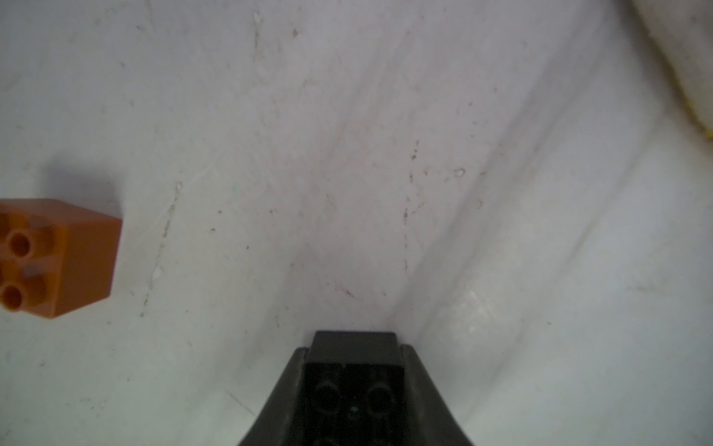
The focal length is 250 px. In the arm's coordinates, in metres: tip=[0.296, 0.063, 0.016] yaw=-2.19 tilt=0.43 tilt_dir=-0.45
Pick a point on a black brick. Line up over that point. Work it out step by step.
Black brick: pixel (353, 372)
Spot straight below the gripper: (353, 360)
Error right in the picture ≈ 0.001 m
Error up in the picture ≈ 0.006 m, after correcting for the viewing angle (in raw pixels, the point is below the landing spot)
Picture right, in the arm's axes = (cos(yaw), sin(yaw)) = (cos(-2.19), sin(-2.19)) = (-0.580, -0.814)
Picture up, in the arm's axes = (-sin(yaw), cos(yaw)) = (0.814, -0.580)
Move = error right · picture right + error up · picture up = 0.001 · (-0.580, -0.814) + 0.006 · (0.814, -0.580) = (0.004, -0.004) m
New position = tip + move = (0.296, 0.063) + (0.004, -0.004) = (0.300, 0.059) m
Length of the move = √(0.004² + (-0.004)²) = 0.006 m
Lined up before the move (within 0.02 m)? 0.006 < 0.02, so yes
